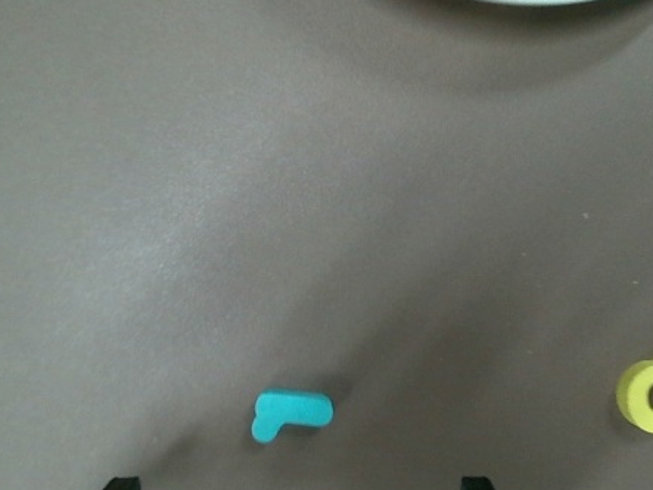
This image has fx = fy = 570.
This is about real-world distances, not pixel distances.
What distance separates point (434, 112) from point (605, 349)? Round it. The distance separating point (434, 112) and point (605, 349) is roughly 10 cm.
What's the depth to point (518, 452)? Round it. From where the picture was taken, point (518, 452) is about 20 cm away.
Kindly provide the distance between point (577, 446) and point (518, 452). Round it. The distance of point (577, 446) from point (518, 452) is about 2 cm.
how far is it point (602, 471) to point (16, 58)
Round it. Measured in 3D, the distance from point (602, 471) to point (16, 58) is 25 cm.
What's the distance to point (578, 419) from the camera position? Round it. The distance between the lens and point (578, 419) is 20 cm.
Quick one: depth of point (602, 471)? Round it. Measured from the camera, point (602, 471) is 20 cm away.
